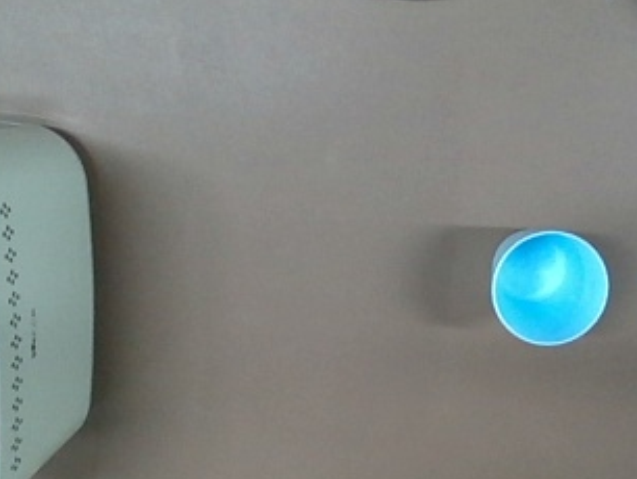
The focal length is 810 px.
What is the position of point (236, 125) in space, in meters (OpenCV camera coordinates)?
(-0.060, -0.084, 0.609)

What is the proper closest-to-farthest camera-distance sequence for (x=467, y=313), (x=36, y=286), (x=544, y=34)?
(x=36, y=286)
(x=544, y=34)
(x=467, y=313)

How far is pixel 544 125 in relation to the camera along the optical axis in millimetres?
586

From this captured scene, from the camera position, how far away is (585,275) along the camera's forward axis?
556 millimetres

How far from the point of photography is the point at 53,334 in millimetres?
547

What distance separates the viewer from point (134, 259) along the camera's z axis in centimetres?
63.3

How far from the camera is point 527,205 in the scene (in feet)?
1.956

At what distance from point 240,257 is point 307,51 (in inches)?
6.37

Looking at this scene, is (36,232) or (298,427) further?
(298,427)

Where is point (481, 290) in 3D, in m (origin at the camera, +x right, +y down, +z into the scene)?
(0.125, 0.039, 0.610)

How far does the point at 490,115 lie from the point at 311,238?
16.2 centimetres

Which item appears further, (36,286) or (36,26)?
(36,26)

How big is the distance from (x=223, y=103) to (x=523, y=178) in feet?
0.752

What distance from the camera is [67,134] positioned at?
623 millimetres

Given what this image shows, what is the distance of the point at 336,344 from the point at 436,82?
21.3cm

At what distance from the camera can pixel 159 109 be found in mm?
613

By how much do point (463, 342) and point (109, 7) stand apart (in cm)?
36.3

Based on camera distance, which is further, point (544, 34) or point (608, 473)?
point (608, 473)

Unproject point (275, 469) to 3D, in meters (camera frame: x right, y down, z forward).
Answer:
(-0.034, 0.186, 0.648)

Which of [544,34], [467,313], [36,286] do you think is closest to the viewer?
[36,286]

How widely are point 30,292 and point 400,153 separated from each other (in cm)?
27.3

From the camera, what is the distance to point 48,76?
24.31 inches

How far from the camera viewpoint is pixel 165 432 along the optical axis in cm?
65.3
